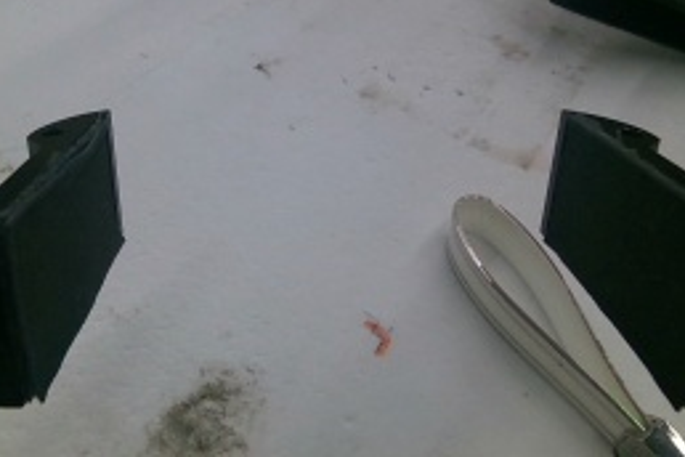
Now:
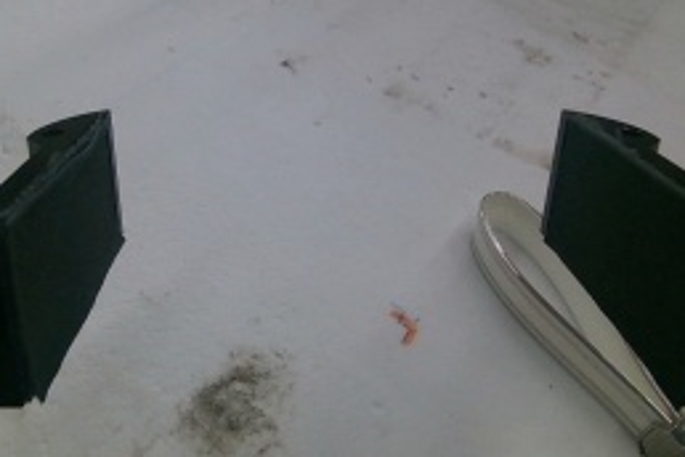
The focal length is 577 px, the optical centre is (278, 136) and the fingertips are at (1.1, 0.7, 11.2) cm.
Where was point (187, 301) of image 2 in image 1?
[157, 317]
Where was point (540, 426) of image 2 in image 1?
[515, 436]
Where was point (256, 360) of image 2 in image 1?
[226, 376]
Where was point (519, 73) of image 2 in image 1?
[496, 69]
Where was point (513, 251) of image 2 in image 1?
[489, 256]
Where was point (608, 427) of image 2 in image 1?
[585, 435]
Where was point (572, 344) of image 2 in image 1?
[546, 351]
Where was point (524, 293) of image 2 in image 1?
[497, 299]
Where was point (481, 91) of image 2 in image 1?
[458, 90]
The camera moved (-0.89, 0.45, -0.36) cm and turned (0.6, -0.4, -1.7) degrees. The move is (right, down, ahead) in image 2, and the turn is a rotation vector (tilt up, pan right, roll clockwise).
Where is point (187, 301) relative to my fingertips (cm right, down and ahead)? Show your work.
Same point in image 1: (157, 317)
Lens distortion: small
Corrected for the turn = (157, 317) rotated by (-0.6, 0.4, 1.7) degrees = (155, 320)
Parallax in x = 155 - 187 = -32 px
Pixels from centre = 155 - 278 = -123 px
Depth = (focal length × move right - pixels from centre × move ahead) / parallax = (577 × (-0.89) - (-123) × (-0.36)) / (-32) = (-513.53 - 44.28) / (-32) = -557.81 / (-32) = 17.4 cm
Right of the camera = (x - centre x) × depth / focal length = (187 - 278) × 17.4 / 577 = -2.7 cm
Down from the camera = (y - centre y) × depth / focal length = (301 - 136) × 17.4 / 577 = 5.0 cm
Offset = (right, down, depth) - fingertips = (-2.7, 5.0, 17.4) - (1.1, 0.7, 11.2) = (-3.8, 4.3, 6.2) cm
Is that point where the fingertips would close? no
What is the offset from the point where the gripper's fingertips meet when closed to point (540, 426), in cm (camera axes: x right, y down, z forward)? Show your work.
Same point in image 1: (515, 436)
Lens distortion: small
Corrected for the turn = (515, 436) rotated by (-0.6, 0.4, 1.7) degrees = (512, 452)
Parallax in x = 512 - 540 = -28 px
Pixels from centre = 512 - 278 = 234 px
Depth = (focal length × move right - pixels from centre × move ahead) / parallax = (577 × (-0.89) - 234 × (-0.36)) / (-28) = (-513.53 - (-84.24)) / (-28) = -429.29 / (-28) = 15.3 cm
Right of the camera = (x - centre x) × depth / focal length = (540 - 278) × 15.3 / 577 = 6.9 cm
Down from the camera = (y - centre y) × depth / focal length = (426 - 136) × 15.3 / 577 = 7.7 cm
Offset = (right, down, depth) - fingertips = (6.9, 7.7, 15.3) - (1.1, 0.7, 11.2) = (5.8, 7.0, 4.1) cm
Is that point where the fingertips would close? no
